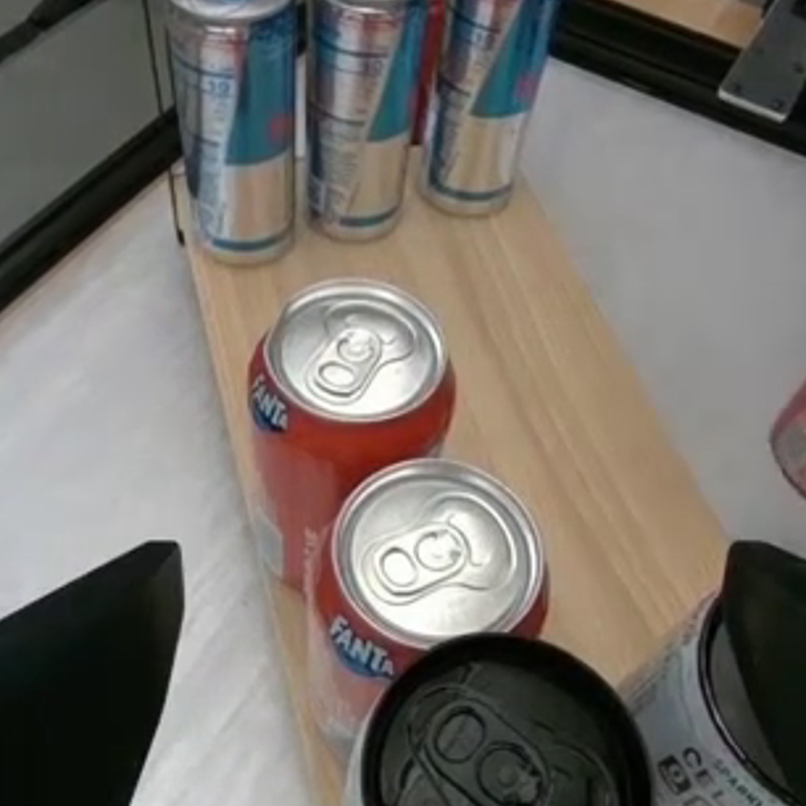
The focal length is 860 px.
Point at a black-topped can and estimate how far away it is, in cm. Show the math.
Position in the image: (499, 799)
Edges: (351, 763), (646, 763)
Apparent size = 646 - 351 = 295 px
Actual size ≈ 5.5 cm
Depth = focal length * actual size / apparent size = 860 * 5.5 / 295 = 16.0 cm
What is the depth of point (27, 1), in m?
2.203
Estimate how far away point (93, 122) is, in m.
1.945
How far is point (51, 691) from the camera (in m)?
0.072
